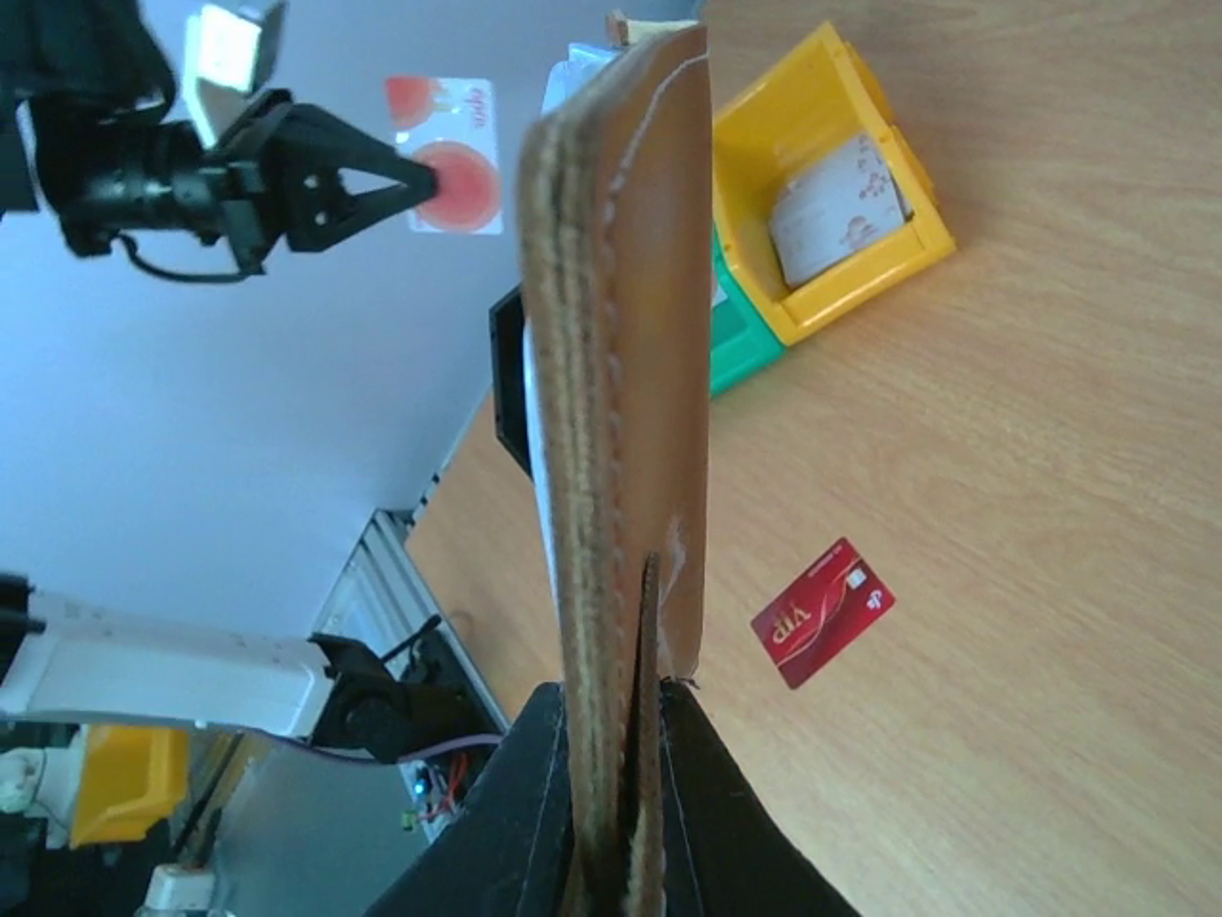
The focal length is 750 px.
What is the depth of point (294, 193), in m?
0.395
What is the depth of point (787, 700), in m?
0.455
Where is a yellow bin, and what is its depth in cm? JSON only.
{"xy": [821, 96], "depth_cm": 52.1}
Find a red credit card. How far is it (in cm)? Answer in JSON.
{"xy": [837, 597], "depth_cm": 45.3}
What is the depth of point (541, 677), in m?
0.614
